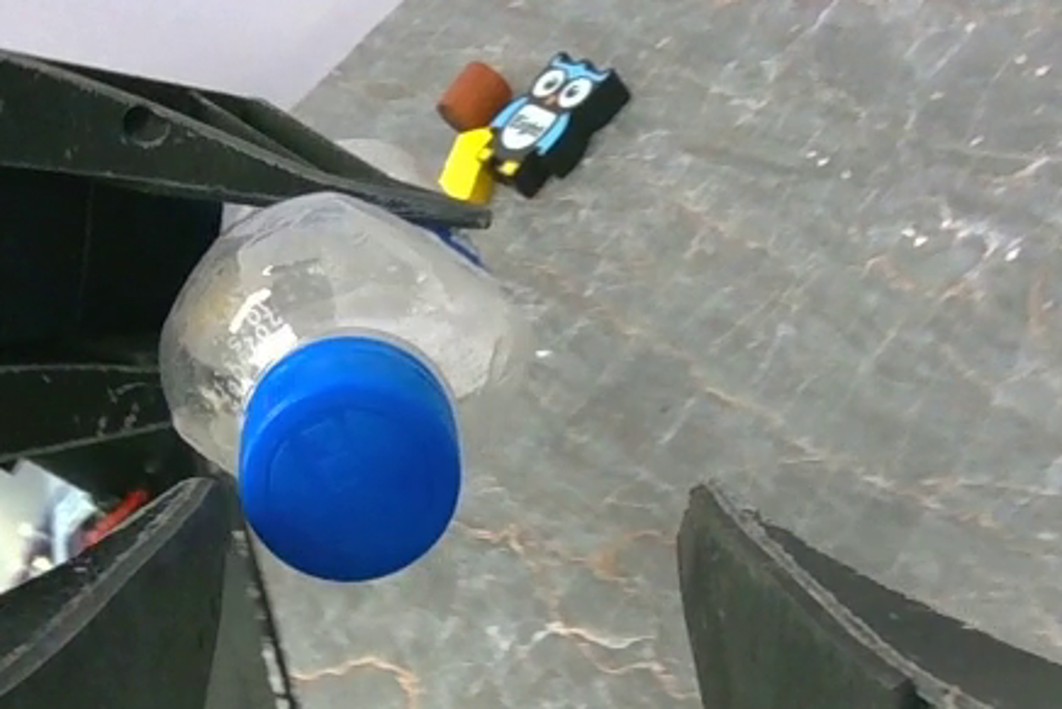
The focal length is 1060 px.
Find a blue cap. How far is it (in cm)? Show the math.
Location: (349, 437)
Edge pixels: (349, 337), (349, 581)
Size in pixels = 581 - 337 = 244 px
True size ≈ 3.2 cm
Depth = focal length · true size / size in pixels = 1060 · 3.2 / 244 = 13.9 cm
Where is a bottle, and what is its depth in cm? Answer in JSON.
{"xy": [342, 356], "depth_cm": 13.8}
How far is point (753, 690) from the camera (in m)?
0.110
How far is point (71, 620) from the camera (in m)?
0.093
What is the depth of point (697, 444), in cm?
36.4
